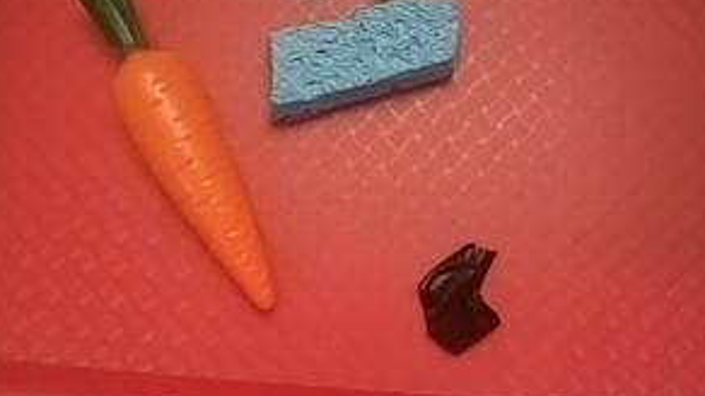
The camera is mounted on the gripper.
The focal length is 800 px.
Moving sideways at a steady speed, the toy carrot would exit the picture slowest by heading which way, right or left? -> Right.
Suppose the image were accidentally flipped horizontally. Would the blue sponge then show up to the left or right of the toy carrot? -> Left.
